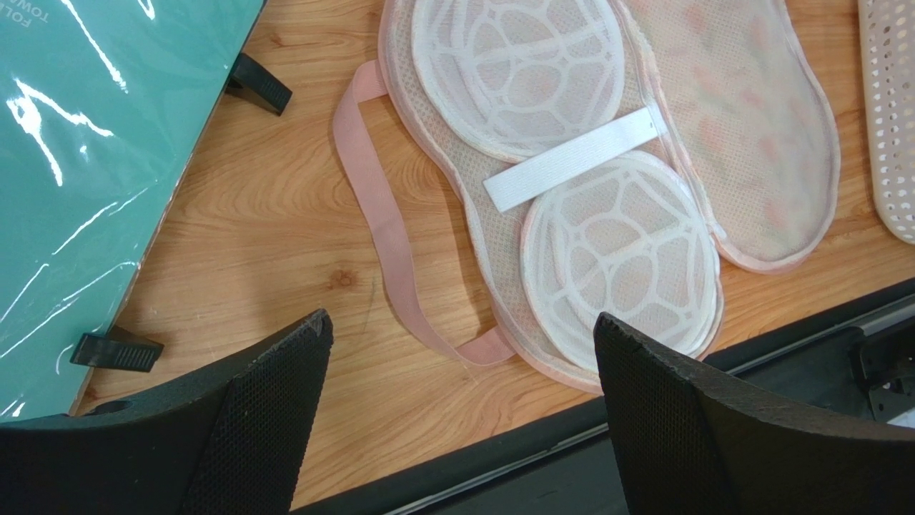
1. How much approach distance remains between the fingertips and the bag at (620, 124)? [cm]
19.3 cm.
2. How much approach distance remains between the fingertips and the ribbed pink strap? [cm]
6.2 cm.
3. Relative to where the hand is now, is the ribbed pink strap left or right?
Right.
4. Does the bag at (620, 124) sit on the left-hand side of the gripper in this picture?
No.
